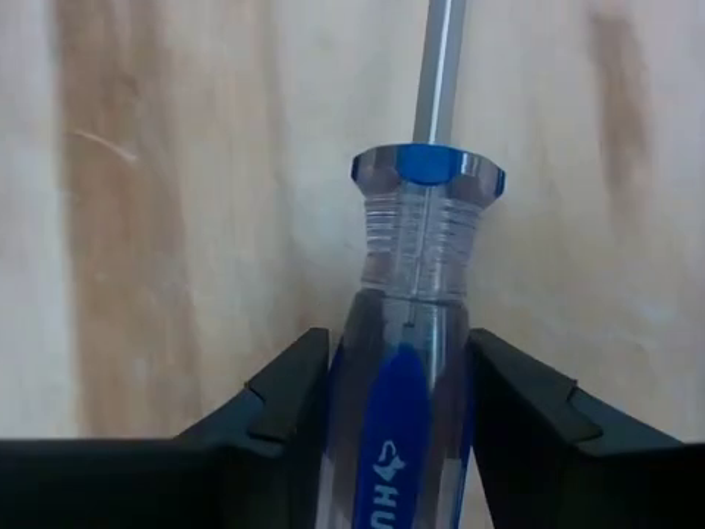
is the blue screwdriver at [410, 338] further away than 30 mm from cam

Yes.

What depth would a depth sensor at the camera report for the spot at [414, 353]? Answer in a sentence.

In camera coordinates, the spot at [414, 353] has a depth of 81 mm.

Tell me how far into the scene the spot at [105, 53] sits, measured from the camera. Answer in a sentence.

From the viewpoint of this photo, the spot at [105, 53] is 121 mm away.

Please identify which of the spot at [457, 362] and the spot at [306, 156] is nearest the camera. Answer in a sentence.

Weighing the spot at [457, 362] against the spot at [306, 156] for camera distance, the nearer is the spot at [457, 362].

